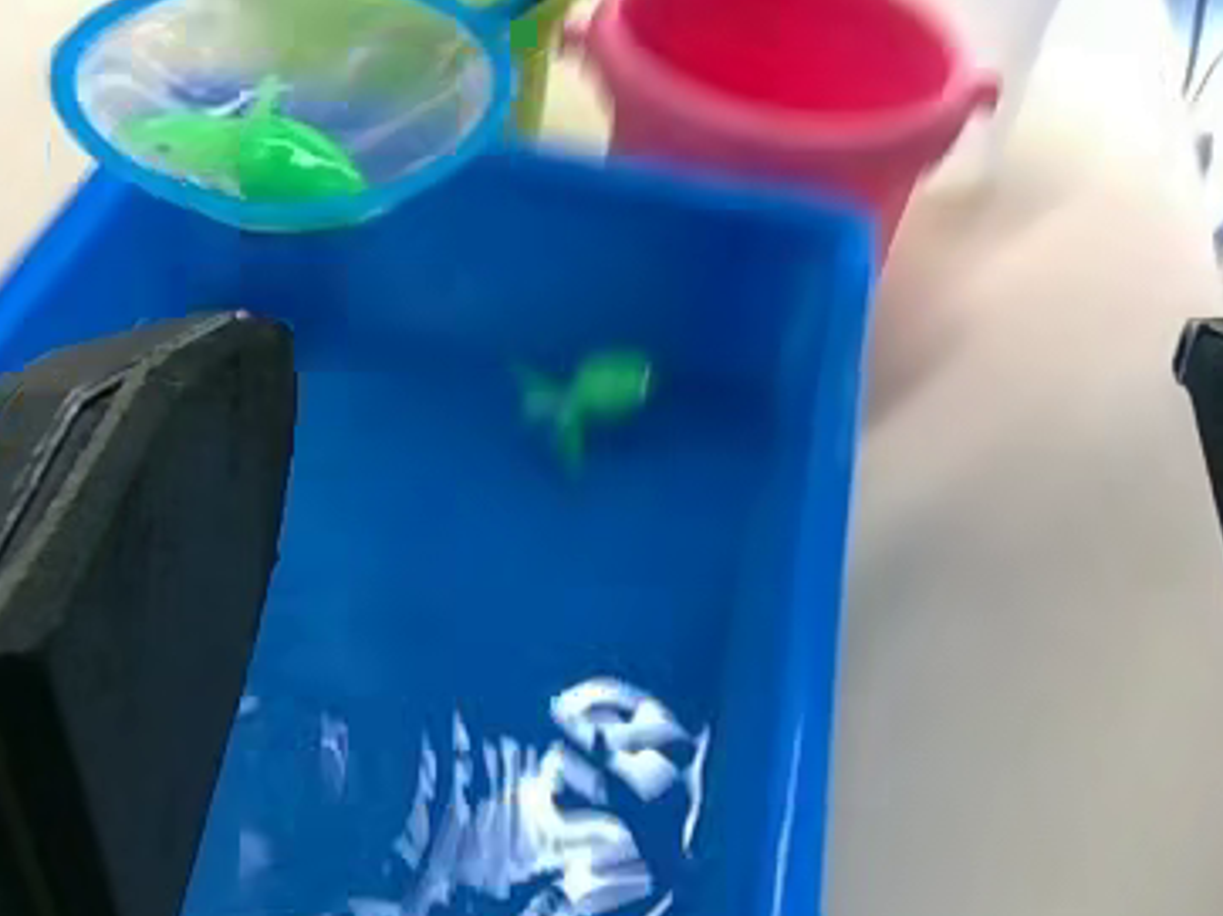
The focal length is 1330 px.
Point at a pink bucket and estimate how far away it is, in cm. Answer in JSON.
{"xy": [751, 62], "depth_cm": 42.8}
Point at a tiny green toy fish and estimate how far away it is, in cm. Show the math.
Location: (609, 383)
Edge pixels: (536, 421), (652, 395)
Apparent span = √((652 − 536)² + (421 − 395)²) = 119 px
True span ≈ 3.2 cm
Depth = focal length × true span ÷ apparent span = 1330 × 3.2 ÷ 119 = 35.8 cm
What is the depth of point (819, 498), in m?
0.279
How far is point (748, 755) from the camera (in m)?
0.258
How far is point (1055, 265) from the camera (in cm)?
49.0
